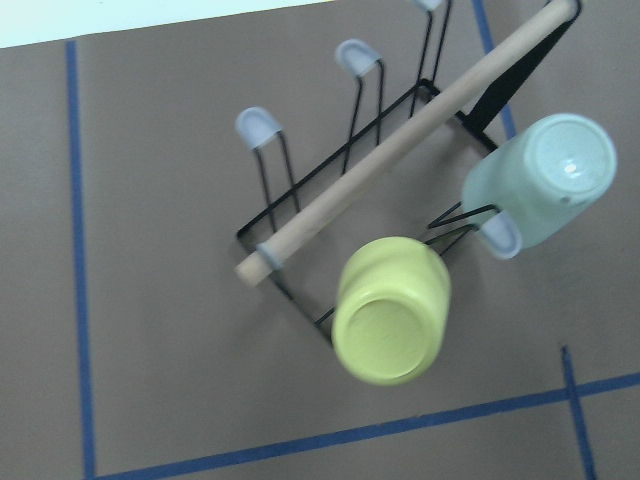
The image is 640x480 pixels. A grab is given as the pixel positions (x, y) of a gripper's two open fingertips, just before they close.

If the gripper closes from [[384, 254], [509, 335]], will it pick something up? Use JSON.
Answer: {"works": false, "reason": "slips"}

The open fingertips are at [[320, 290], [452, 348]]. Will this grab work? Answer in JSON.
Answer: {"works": true}

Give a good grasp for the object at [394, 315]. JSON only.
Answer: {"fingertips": [[331, 271], [455, 332]]}

